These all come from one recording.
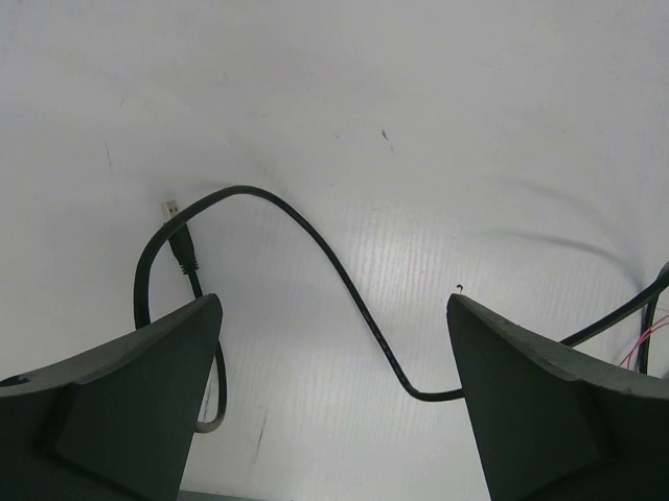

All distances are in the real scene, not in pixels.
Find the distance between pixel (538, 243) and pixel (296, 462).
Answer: 23.7 cm
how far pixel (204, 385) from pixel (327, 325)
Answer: 15.8 cm
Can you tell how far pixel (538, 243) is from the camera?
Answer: 30.1 cm
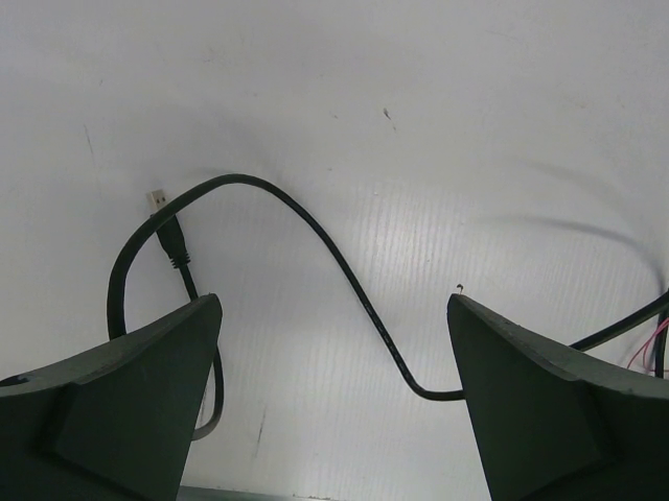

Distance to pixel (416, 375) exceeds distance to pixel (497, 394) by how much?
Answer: 18.0 cm
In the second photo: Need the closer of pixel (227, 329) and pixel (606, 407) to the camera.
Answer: Pixel (606, 407)
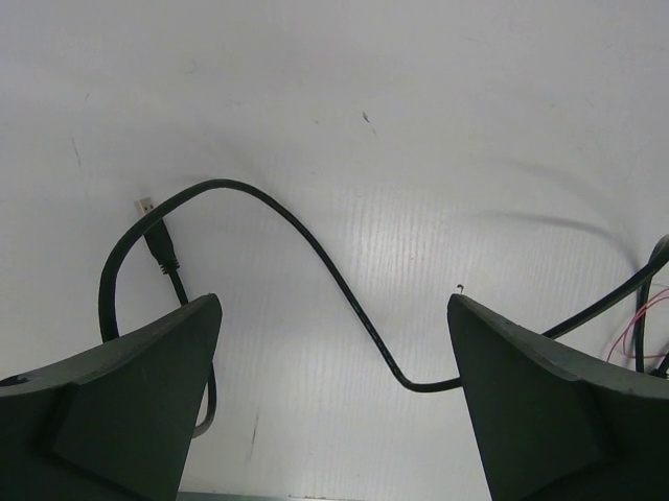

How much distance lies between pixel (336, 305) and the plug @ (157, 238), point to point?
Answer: 12.4 cm
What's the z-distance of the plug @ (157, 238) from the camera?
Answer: 25.8 cm
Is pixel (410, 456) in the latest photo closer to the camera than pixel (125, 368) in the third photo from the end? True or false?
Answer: False
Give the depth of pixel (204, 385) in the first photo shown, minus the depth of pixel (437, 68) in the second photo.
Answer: -12.8 cm
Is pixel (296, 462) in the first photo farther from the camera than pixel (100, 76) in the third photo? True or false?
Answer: True
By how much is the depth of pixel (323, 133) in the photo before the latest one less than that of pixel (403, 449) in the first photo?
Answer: 3.9 cm
